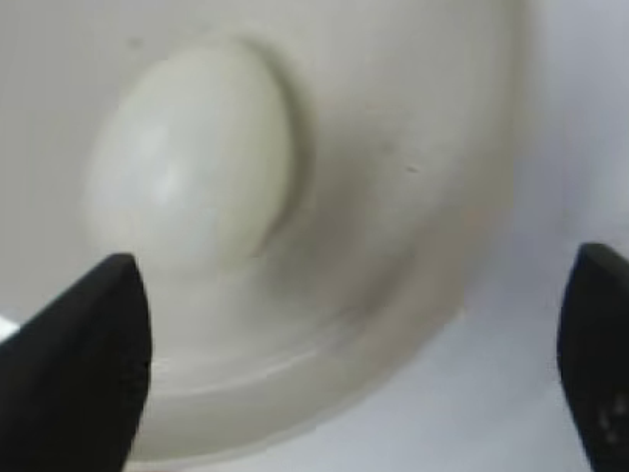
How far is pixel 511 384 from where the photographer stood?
224 millimetres

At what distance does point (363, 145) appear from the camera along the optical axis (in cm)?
19.7

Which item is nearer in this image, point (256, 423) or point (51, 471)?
point (51, 471)

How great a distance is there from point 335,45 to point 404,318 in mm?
77

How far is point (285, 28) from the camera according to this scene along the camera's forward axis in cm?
18.8

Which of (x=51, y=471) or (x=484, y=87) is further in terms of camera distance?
(x=484, y=87)

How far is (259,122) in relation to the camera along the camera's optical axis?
7.55 inches

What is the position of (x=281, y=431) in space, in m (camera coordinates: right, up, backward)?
(-0.009, -0.056, -0.228)

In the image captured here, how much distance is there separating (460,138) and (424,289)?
4.3 cm

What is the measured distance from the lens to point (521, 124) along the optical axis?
0.190m

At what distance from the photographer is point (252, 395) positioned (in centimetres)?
22.7

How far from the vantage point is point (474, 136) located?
19.1 cm

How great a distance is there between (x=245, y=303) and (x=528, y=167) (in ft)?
0.283

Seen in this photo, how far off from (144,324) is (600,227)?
13.1 cm

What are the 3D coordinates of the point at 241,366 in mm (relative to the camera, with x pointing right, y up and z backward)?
(-21, -37, -225)

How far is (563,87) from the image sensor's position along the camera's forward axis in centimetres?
18.7

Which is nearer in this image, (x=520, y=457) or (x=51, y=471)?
(x=51, y=471)

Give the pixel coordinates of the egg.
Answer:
(193, 170)
